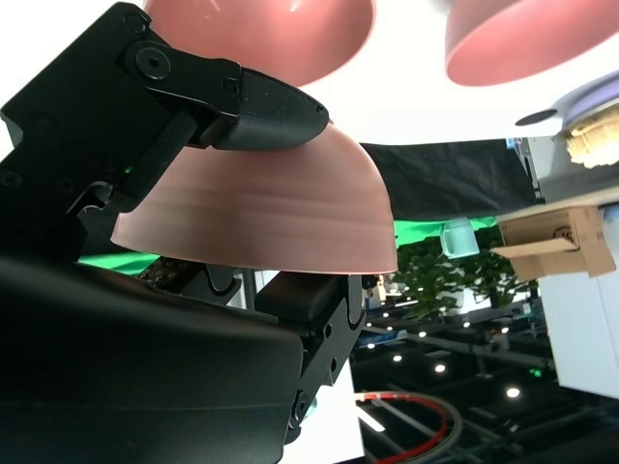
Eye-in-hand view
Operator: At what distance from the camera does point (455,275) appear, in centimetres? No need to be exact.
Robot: The depth is 367 centimetres.
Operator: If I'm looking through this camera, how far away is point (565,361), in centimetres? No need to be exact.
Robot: 216 centimetres, roughly.
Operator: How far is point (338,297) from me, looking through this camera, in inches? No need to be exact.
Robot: That's 5 inches.
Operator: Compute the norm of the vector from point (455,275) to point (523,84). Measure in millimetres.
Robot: About 3453 millimetres.
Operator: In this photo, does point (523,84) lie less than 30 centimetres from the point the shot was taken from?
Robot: no
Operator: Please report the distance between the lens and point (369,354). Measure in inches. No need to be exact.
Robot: 234 inches from the camera.
